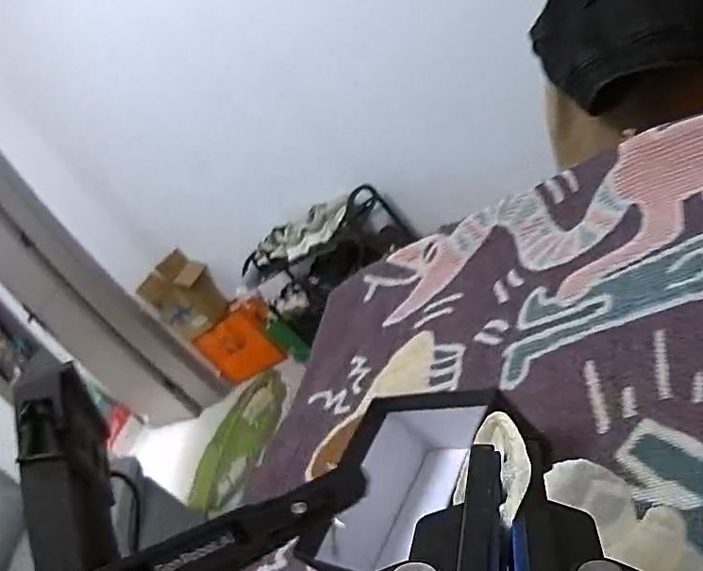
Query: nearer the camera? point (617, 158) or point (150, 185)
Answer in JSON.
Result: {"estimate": "point (617, 158)"}
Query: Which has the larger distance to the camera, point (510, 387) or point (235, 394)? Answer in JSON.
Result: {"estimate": "point (235, 394)"}
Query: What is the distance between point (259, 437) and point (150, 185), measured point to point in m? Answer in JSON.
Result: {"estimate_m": 1.2}
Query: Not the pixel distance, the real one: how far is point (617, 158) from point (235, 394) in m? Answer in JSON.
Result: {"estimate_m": 2.7}
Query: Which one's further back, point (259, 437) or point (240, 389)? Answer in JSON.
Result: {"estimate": "point (240, 389)"}
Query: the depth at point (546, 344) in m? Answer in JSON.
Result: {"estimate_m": 0.4}
